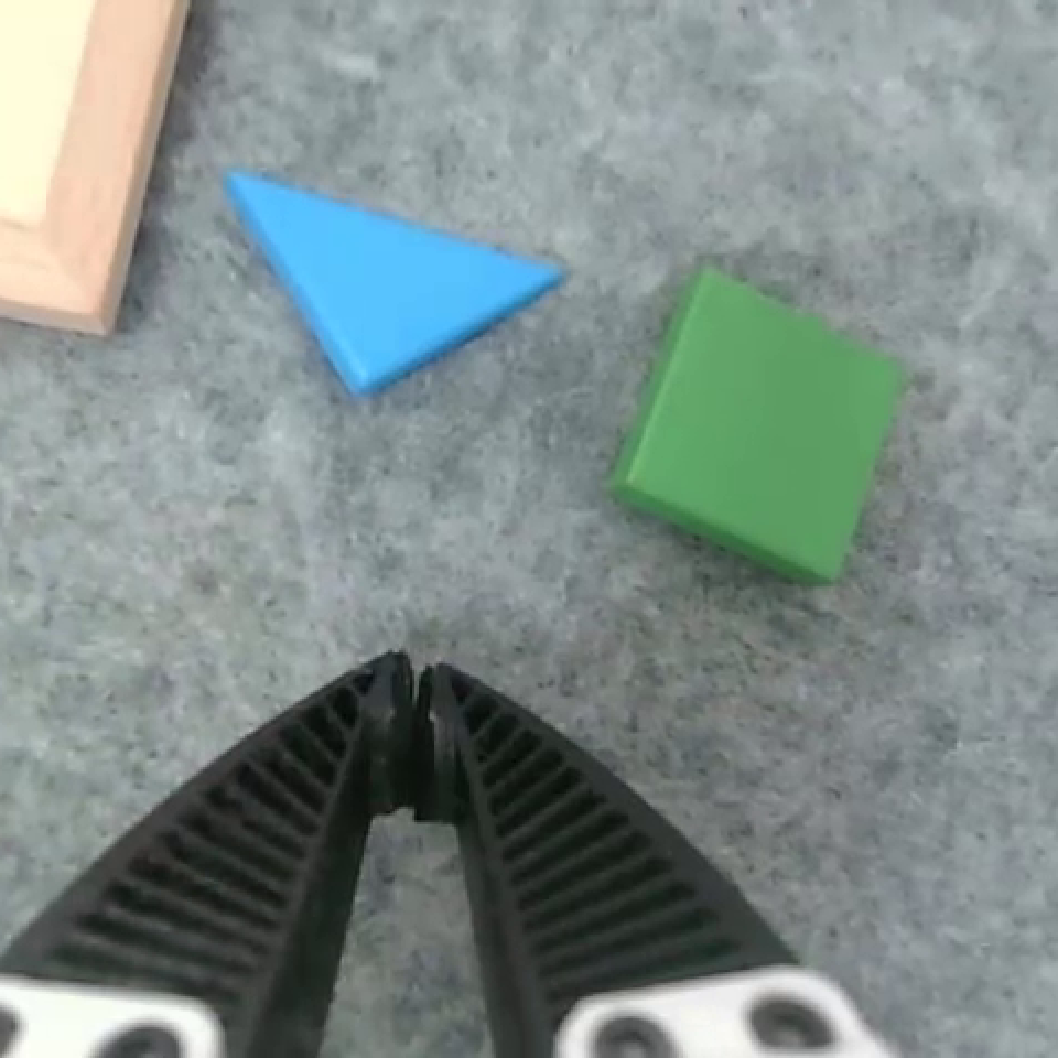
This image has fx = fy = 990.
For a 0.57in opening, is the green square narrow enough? Nope
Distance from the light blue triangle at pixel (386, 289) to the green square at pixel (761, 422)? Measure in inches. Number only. 2.2
